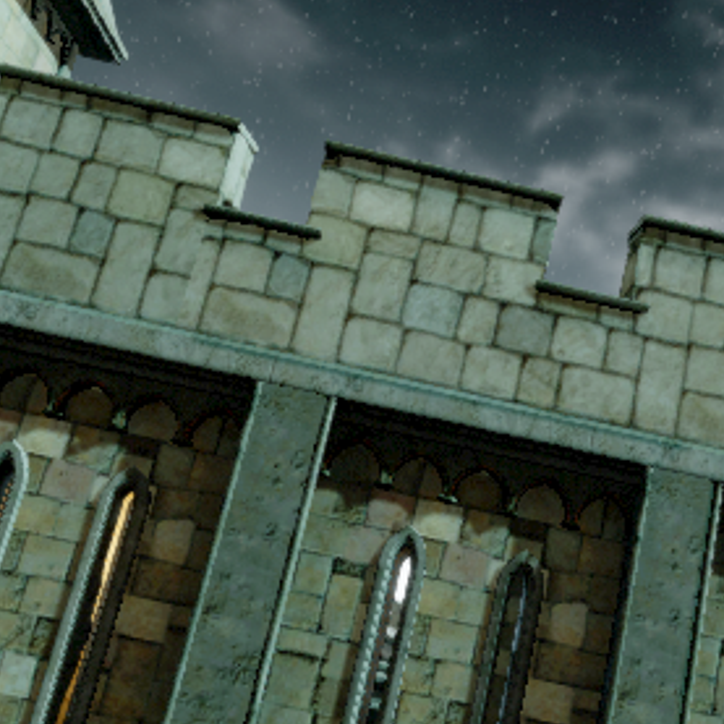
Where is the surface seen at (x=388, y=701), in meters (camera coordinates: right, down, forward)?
(0.23, 2.62, 6.34)

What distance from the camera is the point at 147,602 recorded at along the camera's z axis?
22.0ft

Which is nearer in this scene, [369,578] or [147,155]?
[369,578]

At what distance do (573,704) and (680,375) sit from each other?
2807 mm

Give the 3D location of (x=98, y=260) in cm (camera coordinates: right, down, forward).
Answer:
(-206, -80, 724)

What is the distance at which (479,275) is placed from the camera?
23.0 feet

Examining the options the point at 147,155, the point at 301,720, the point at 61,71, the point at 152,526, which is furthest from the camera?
the point at 61,71

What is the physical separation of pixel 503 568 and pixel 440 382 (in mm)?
1582

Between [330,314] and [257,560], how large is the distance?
2.03 metres

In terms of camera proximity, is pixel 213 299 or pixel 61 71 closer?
pixel 213 299

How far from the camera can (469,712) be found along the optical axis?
20.7 feet

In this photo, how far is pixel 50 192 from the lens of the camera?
7.41 metres

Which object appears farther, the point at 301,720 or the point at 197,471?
the point at 197,471

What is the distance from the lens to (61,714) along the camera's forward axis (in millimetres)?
6739

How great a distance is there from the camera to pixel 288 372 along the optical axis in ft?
22.5

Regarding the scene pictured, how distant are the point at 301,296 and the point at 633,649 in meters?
3.87

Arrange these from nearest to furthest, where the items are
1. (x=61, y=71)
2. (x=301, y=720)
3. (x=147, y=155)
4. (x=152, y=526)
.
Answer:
(x=301, y=720) < (x=152, y=526) < (x=147, y=155) < (x=61, y=71)

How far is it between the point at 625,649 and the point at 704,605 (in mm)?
719

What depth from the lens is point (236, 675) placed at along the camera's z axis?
6279 mm

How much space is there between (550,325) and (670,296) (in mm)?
1081

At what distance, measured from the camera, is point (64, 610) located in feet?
22.1

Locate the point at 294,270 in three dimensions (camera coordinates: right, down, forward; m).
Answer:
(-0.50, -0.73, 7.11)

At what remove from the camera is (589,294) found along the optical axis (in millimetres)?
6849
